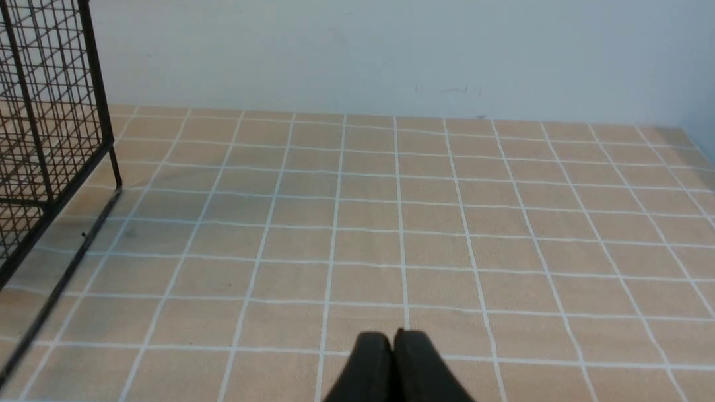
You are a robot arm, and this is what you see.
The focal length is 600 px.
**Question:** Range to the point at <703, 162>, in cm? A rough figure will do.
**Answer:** Maybe 55 cm.

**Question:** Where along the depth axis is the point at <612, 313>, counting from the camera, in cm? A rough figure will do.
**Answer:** Roughly 38 cm from the viewpoint.

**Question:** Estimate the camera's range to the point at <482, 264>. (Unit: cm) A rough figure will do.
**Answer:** Its depth is about 41 cm.

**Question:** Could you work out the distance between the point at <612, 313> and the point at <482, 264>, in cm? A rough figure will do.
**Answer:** About 9 cm, straight-line.

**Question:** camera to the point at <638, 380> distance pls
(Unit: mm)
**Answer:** Depth: 333 mm.

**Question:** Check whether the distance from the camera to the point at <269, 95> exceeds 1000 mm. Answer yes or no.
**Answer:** No.

